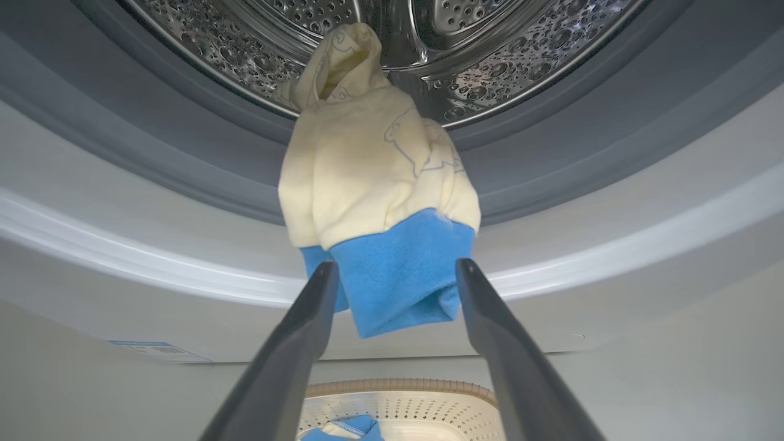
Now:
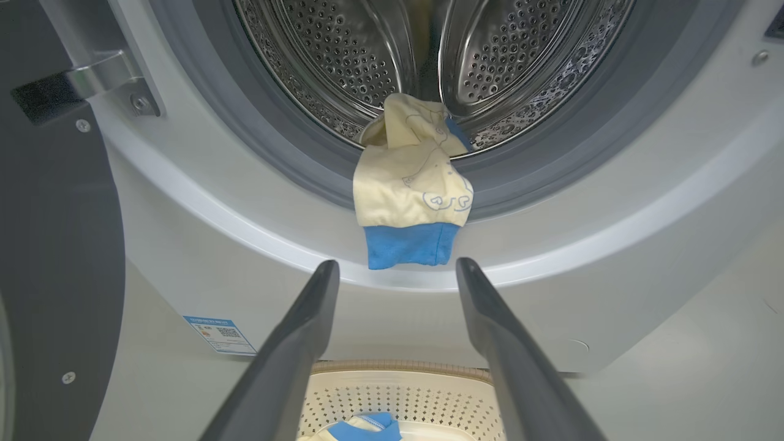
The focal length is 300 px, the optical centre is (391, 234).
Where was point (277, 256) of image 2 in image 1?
[194, 287]
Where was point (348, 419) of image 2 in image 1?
[323, 425]
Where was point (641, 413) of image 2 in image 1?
[620, 373]
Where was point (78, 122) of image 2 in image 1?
out of view
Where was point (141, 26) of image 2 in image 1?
out of view
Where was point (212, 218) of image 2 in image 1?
[79, 249]
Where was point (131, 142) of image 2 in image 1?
out of view
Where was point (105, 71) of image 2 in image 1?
out of view
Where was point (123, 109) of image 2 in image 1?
out of view
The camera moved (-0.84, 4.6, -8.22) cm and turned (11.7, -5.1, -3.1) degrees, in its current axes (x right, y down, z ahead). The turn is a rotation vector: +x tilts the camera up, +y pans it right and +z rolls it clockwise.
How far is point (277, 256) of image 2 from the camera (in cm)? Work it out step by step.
Same point in image 1: (194, 287)
Lens distortion: small
With the camera's turn undone = (194, 287) rotated by (-11.7, 5.1, 3.1) degrees = (217, 338)
Parallax in y = 338 - 256 = 82 px
Pixels from centre = 338 - 234 = 104 px
Depth = (focal length * move down - pixels from centre * move ahead) / parallax = (300 * 4.6 - 104 * (-8.22)) / 82 = (1380 - (-854.88)) / 82 = 2234.88 / 82 = 27.3 cm
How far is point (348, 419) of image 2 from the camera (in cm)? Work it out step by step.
Same point in image 1: (323, 425)
Lens distortion: small
With the camera's turn undone = (323, 425) rotated by (-11.7, 5.1, 3.1) degrees = (328, 516)
Parallax in y = 516 - 419 = 97 px
Pixels from centre = 516 - 234 = 282 px
Depth = (focal length * move down - pixels from centre * move ahead) / parallax = (300 * 4.6 - 282 * (-8.22)) / 97 = (1380 - (-2318.04)) / 97 = 3698.04 / 97 = 38.1 cm
